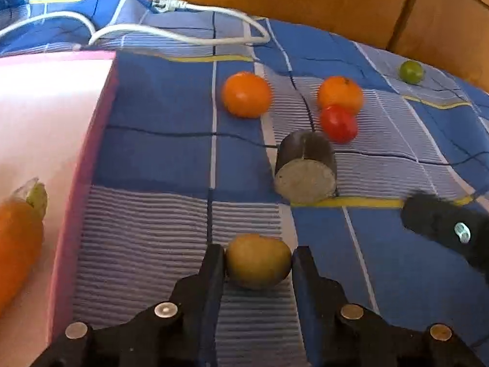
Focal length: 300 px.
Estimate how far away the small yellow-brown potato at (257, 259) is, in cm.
12.5
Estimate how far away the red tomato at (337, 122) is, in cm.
22.5
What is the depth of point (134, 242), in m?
0.129
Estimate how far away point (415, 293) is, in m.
0.139
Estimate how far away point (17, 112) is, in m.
0.163
